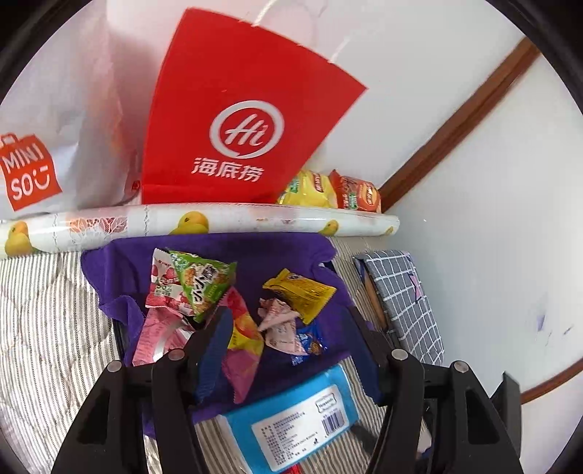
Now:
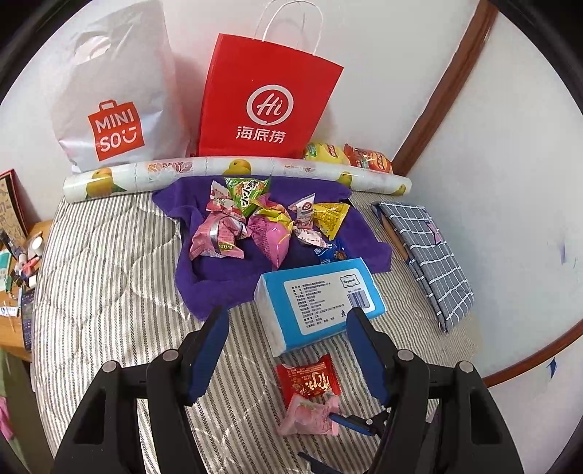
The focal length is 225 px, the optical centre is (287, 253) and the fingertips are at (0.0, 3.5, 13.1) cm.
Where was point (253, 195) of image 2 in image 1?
[209, 292]
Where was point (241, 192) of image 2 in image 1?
[193, 283]
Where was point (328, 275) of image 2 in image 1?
[303, 404]
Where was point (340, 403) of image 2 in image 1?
out of view
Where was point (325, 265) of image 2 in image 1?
[300, 388]
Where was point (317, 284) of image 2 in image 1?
[290, 419]
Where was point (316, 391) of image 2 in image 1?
out of view
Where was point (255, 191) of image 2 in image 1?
[212, 286]
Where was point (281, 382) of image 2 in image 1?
out of view
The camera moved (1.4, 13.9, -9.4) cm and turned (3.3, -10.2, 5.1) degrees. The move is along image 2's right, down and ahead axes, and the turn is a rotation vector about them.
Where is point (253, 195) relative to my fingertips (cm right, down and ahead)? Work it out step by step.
Same point in image 1: (209, 292)
Lens distortion: small
Without the rotation = (209, 292) rotated by (-3.3, 10.2, -5.1) degrees = (255, 308)
Disparity in y = 308 - 195 = 113 px
Pixels from centre = 308 - 253 = 55 px
Depth = (focal length * move down - pixels from centre * move ahead) / disparity = (225 * 13.9 - 55 * (-9.4)) / 113 = (3127.5 - (-517)) / 113 = 3644.5 / 113 = 32.3 cm
Right of the camera ≈ -5.1 cm
Down from the camera ≈ -8.6 cm
From the fingertips = (right, down, depth) - fingertips = (-5.1, -8.6, 32.3) - (0.0, 3.5, 13.1) = (-5.1, -12.1, 19.2) cm
If I closed now, would that point be between the fingertips? no
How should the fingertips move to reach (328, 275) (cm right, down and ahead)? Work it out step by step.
Same point in image 1: (303, 404)
Lens distortion: too large to triangulate
Estimated depth ≈ 27.6 cm
Right of the camera ≈ 5.2 cm
Down from the camera ≈ 2.8 cm
From the fingertips = (right, down, depth) - fingertips = (5.2, 2.8, 27.6) - (0.0, 3.5, 13.1) = (5.2, -0.7, 14.5) cm
If I closed now, would that point be between the fingertips? no
